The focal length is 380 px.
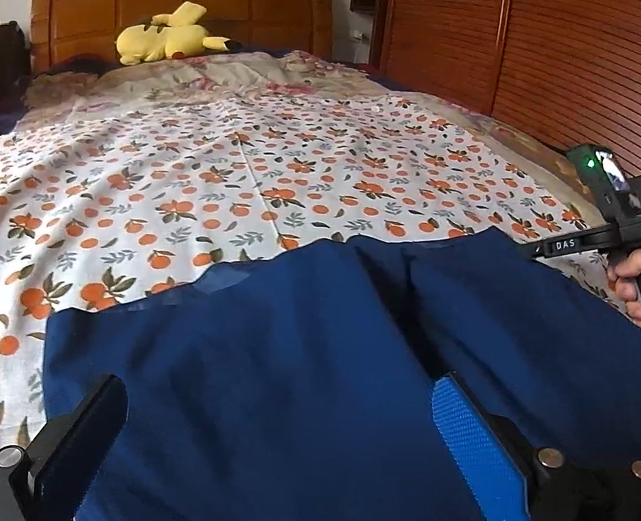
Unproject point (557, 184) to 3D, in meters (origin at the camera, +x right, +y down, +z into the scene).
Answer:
(0.474, -0.152, 0.630)

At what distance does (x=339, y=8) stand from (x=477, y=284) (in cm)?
201.5

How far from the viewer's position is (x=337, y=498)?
177mm

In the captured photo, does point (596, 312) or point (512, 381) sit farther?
point (596, 312)

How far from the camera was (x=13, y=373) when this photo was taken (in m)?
0.210

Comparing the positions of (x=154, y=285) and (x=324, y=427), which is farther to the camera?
(x=154, y=285)

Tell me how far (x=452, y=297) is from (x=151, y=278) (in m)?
0.276

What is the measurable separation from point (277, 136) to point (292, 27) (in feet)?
4.301

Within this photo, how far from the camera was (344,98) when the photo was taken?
3.580 feet

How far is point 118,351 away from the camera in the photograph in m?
0.238

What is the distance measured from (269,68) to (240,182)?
1049mm

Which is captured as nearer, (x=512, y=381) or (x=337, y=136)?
(x=512, y=381)

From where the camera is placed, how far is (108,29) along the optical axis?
126.3 centimetres

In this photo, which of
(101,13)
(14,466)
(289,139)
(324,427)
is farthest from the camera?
(101,13)

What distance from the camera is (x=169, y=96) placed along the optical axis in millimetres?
998

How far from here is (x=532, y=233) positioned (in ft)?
1.681

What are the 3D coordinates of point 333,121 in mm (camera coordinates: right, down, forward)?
(36, -325, 842)

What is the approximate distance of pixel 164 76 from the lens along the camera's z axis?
1.198 m

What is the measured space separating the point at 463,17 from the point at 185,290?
1343mm

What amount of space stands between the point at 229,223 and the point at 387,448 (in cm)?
31.3

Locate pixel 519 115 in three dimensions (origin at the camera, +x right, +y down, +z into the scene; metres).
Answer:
(0.625, -0.446, 0.987)

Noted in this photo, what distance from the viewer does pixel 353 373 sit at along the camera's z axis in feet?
0.780

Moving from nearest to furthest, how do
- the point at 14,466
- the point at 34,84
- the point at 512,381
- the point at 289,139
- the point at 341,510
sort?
the point at 14,466, the point at 341,510, the point at 512,381, the point at 289,139, the point at 34,84
